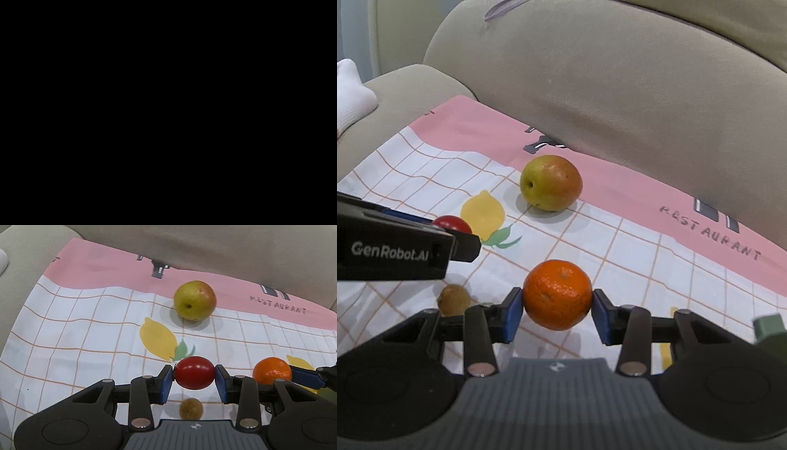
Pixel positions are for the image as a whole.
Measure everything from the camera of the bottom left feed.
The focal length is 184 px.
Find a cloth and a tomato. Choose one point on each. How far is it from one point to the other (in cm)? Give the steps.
Cloth: at (71, 338), depth ≈ 21.3 cm
Tomato: at (195, 372), depth ≈ 14.6 cm
Gap in the image plane ≈ 17.3 cm
Depth gap = 21.3 − 14.6 = 6.7 cm
Distance = √(gap in the image plane² + depth gap²) = √(17.3² + 6.7²) = 18.6 cm
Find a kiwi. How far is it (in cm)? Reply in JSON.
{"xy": [191, 409], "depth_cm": 17.9}
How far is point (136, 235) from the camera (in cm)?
36.1
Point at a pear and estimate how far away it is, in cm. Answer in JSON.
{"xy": [195, 300], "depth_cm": 25.1}
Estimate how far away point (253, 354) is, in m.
0.27
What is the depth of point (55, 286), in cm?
25.5
